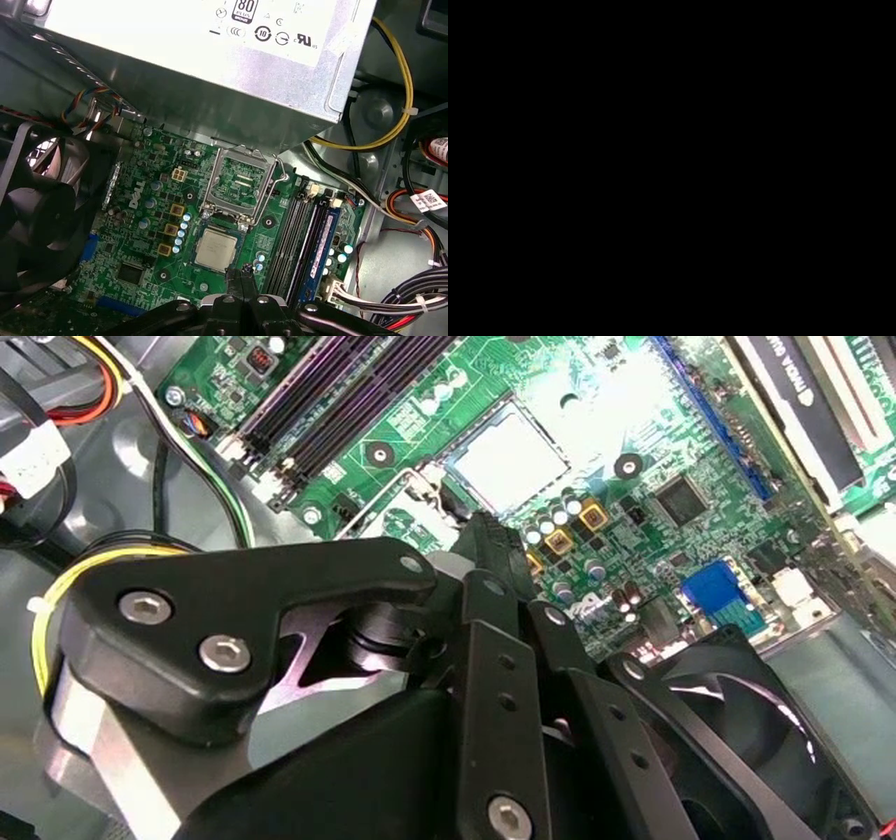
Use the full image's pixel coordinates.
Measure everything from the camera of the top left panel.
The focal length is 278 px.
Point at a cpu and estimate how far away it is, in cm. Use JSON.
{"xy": [214, 249], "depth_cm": 24.6}
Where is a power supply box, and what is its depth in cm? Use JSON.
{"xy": [211, 62], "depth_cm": 11.5}
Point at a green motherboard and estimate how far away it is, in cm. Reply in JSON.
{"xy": [147, 209], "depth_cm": 25.3}
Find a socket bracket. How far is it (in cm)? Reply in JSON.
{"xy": [241, 180], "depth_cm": 25.5}
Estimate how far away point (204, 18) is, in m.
0.12
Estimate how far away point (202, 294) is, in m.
0.25
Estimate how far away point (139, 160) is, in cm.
25.1
